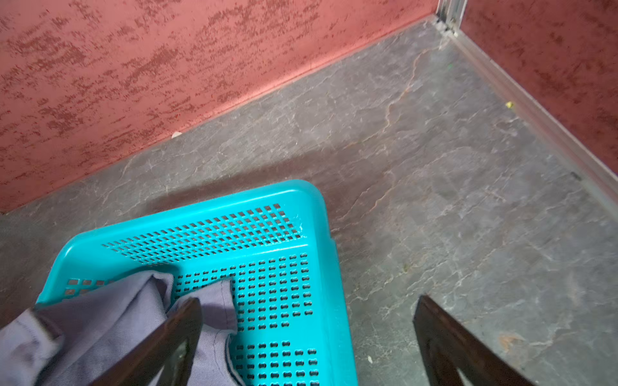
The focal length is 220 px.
jaw tip to the basket at (x=301, y=190) distance (cm): 13.7
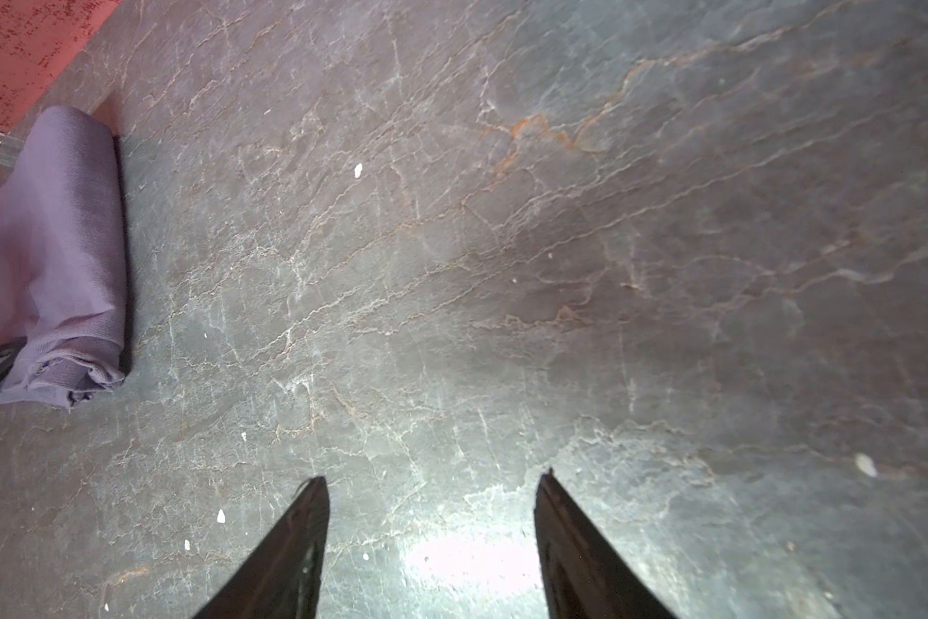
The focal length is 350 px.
jaw tip to the trousers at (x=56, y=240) distance (cm): 43.3
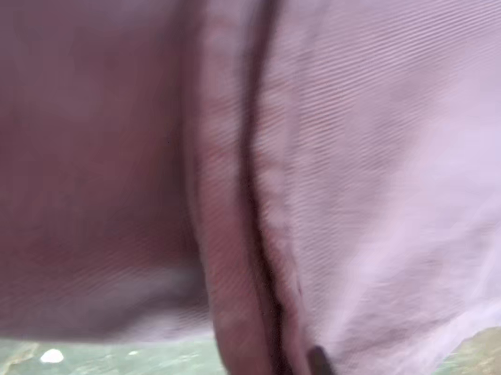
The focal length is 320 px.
jaw tip to the trousers at (x=419, y=101) distance (cm): 9.1
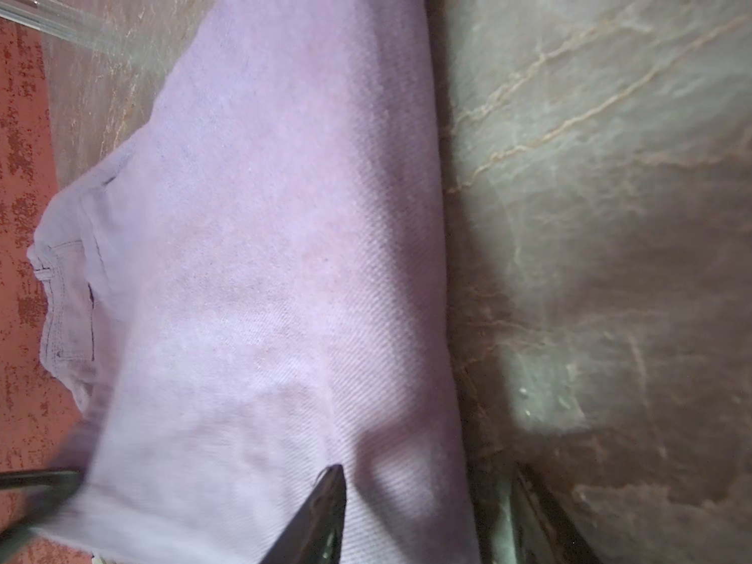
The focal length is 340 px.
jaw tip to the trousers at (x=260, y=262) distance (cm): 8.8
